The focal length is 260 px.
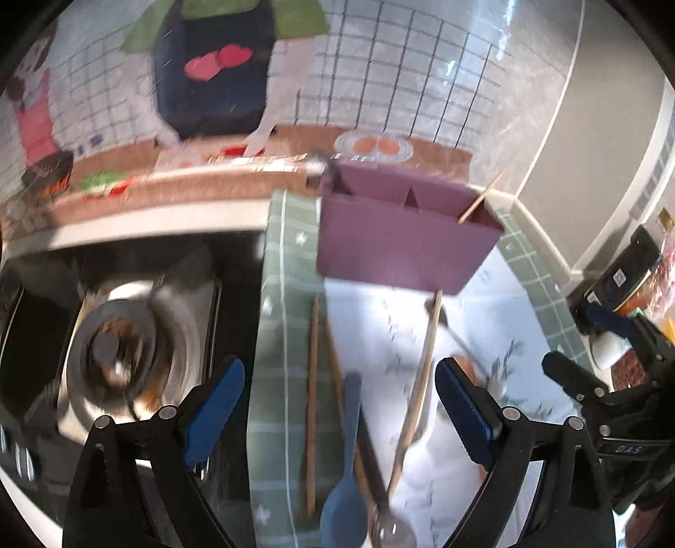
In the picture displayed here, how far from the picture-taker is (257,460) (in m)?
0.151

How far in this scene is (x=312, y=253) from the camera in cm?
30.7

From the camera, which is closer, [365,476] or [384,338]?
[365,476]

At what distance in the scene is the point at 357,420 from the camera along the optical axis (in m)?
0.193

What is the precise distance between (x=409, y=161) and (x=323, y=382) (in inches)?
13.00

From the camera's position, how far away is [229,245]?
11.60 inches

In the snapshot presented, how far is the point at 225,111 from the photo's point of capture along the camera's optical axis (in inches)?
10.17

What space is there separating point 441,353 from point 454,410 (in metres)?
0.180

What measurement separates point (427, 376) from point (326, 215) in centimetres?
17.9

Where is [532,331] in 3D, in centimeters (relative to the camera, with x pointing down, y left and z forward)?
(6.4, -26.7, 28.0)

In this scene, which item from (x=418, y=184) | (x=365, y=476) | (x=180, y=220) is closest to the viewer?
(x=365, y=476)

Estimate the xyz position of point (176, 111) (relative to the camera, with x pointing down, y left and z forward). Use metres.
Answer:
(-0.232, 0.216, 0.237)

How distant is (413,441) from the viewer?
19.0 centimetres

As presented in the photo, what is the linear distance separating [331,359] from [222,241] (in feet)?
0.641

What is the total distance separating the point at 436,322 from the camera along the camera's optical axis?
0.885ft

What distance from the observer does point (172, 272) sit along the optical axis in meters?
0.199

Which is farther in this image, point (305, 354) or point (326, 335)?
point (326, 335)

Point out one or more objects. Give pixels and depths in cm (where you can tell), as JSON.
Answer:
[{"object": "purple divided utensil holder", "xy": [396, 240], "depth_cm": 23.6}, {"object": "blue spoon", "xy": [347, 471], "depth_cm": 16.2}, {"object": "metal spoon", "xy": [390, 526]}, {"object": "gas stove burner", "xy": [126, 350], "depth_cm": 16.8}]
